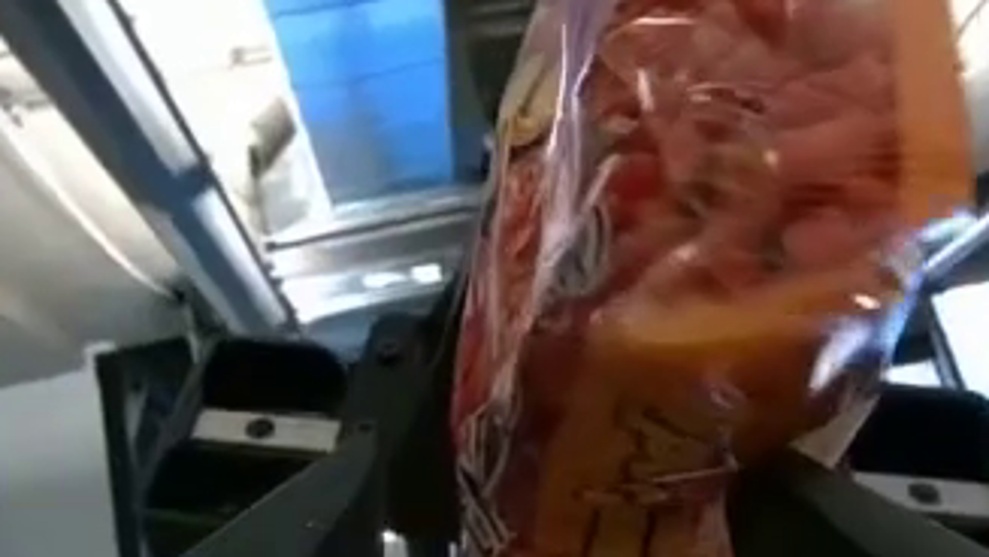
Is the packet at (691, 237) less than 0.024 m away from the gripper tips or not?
No
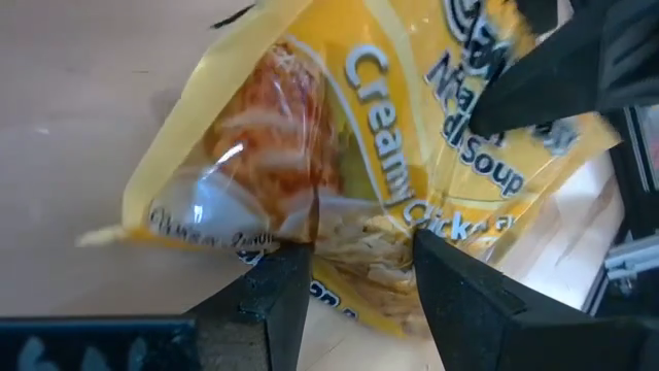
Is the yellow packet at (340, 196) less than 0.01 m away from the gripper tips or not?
No
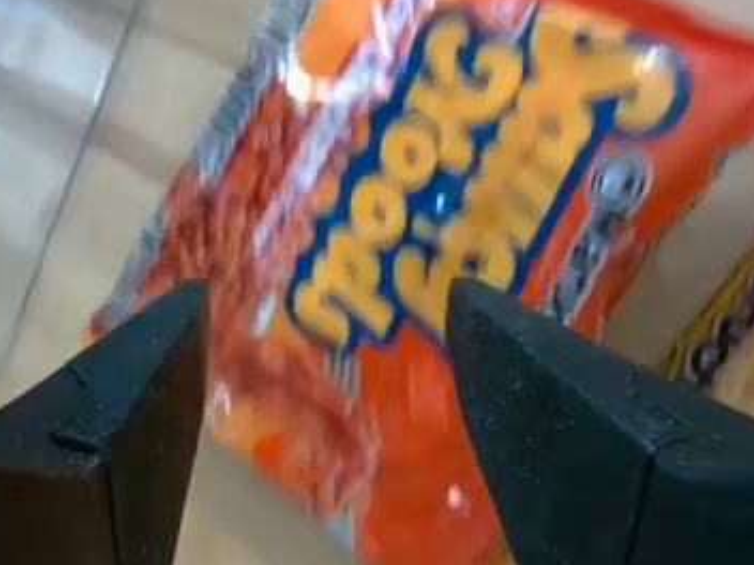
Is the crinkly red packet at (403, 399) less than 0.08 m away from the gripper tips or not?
Yes
